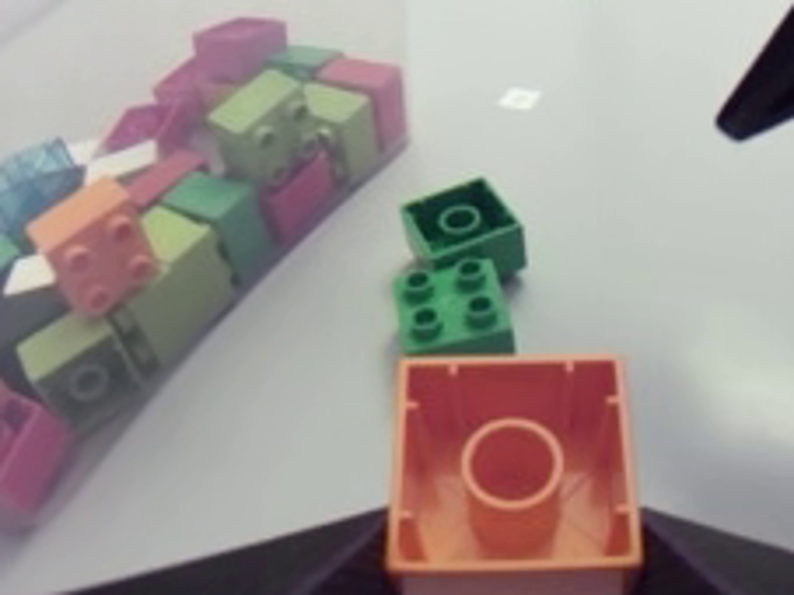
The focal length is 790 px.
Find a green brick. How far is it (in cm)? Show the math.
Position in the image: (456, 323)
Opposite edges: (400, 310), (505, 305)
Span in pixels = sqrt((505 - 400)^2 + (310 - 305)^2) = 105 px
True span: about 3.1 cm
Distance from the camera = focal length * true span / span in pixels = 790 * 3.1 / 105 = 23.3 cm
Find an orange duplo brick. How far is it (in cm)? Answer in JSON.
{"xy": [512, 449], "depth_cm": 10.1}
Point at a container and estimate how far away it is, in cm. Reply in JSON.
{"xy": [36, 110], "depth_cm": 16.5}
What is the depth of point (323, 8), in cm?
24.8
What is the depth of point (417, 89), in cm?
36.3
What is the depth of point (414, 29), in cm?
40.8
